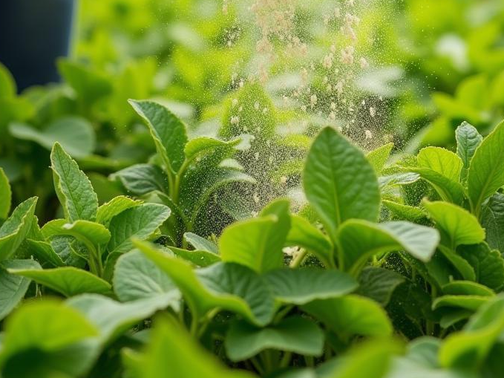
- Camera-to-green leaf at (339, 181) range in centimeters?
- 81.3 cm
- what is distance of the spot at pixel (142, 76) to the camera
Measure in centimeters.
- 127.4 cm
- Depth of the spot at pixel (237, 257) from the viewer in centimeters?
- 79.4 cm
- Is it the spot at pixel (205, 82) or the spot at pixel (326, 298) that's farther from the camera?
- the spot at pixel (205, 82)
